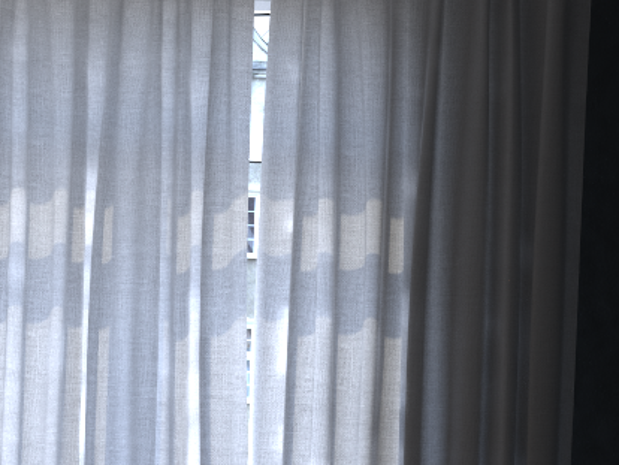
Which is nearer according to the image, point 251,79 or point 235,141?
point 235,141

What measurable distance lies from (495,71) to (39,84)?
1.34 m

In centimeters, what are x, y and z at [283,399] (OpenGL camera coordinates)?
(-8, -49, -389)

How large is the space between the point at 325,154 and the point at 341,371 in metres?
0.64

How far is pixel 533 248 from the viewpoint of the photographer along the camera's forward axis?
402 cm

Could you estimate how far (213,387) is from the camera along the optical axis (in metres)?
3.82

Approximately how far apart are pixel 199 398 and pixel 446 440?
0.74m

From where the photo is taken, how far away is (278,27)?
13.2 feet

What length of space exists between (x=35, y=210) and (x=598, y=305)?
1741mm

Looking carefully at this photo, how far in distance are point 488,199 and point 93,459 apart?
1376mm

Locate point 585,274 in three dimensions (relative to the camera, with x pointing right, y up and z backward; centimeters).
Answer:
(84, -13, -419)

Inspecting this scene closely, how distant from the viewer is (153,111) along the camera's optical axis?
3912 millimetres

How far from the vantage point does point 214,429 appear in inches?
150

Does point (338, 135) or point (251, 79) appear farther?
point (251, 79)

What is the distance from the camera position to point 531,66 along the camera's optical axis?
161 inches

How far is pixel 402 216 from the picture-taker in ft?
13.0

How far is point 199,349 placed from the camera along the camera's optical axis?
3.85 metres

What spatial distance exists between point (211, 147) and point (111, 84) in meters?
0.35

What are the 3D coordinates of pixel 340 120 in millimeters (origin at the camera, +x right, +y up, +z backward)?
(85, 325, -3968)

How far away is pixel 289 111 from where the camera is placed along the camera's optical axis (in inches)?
157
